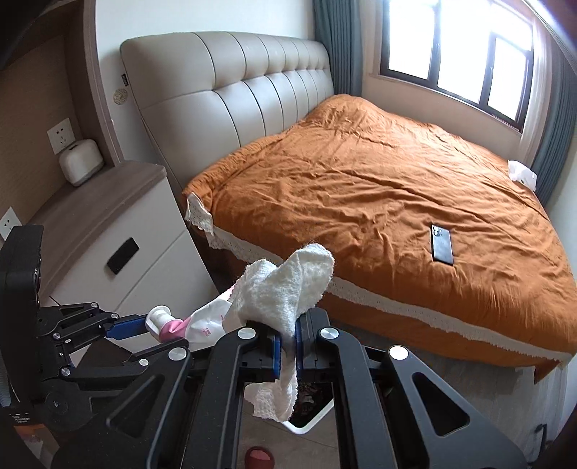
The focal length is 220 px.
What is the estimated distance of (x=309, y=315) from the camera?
3.83 inches

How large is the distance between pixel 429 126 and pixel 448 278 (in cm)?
155.3

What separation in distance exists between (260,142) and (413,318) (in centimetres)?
88.6

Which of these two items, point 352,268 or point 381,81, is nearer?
point 352,268

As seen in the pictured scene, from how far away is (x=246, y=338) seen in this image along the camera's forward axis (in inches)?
3.02

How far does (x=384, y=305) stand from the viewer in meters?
0.583

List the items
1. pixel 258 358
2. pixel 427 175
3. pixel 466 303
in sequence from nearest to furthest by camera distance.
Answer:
pixel 258 358 < pixel 466 303 < pixel 427 175

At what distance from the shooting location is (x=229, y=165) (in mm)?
741

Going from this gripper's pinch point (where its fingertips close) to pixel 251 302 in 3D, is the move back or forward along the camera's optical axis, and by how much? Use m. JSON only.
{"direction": "back", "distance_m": 0.035}

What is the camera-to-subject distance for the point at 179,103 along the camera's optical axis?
54.1 centimetres

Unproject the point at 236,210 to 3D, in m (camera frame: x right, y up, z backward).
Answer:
(-0.160, 0.084, -0.681)

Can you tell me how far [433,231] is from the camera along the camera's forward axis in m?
0.611

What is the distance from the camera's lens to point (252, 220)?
0.659 metres

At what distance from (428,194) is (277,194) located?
58.5 centimetres

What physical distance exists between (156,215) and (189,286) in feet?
0.810

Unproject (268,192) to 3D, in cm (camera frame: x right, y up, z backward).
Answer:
(-6.5, 14.7, -72.0)

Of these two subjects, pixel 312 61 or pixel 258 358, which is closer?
pixel 258 358

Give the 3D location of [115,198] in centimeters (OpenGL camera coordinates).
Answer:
(-30.1, 6.8, -29.8)

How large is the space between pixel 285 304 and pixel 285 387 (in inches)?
2.20

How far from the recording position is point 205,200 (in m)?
0.676

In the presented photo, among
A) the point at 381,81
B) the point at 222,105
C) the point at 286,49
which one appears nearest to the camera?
the point at 222,105

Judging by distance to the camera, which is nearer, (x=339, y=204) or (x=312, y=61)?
(x=339, y=204)

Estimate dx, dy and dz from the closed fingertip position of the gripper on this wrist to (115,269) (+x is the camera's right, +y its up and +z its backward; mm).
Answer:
(-322, -23, -188)

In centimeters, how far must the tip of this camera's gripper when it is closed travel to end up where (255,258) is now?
58.2

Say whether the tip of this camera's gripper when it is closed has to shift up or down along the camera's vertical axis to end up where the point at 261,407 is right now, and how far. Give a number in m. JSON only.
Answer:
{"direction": "down", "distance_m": 0.062}

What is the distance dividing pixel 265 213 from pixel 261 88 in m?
0.645

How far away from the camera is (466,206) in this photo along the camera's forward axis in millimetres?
685
